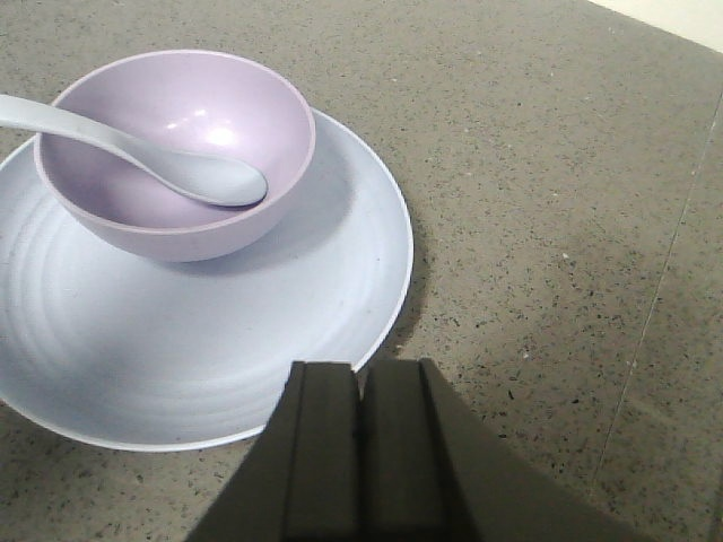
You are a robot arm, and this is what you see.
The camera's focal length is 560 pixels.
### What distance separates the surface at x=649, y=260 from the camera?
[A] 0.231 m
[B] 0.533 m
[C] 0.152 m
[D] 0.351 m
D

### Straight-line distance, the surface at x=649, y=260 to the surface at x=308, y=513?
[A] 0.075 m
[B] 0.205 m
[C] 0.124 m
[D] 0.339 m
D

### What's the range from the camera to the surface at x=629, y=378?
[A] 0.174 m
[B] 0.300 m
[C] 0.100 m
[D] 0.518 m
B

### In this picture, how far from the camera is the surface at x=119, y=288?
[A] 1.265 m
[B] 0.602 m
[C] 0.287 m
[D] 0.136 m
C

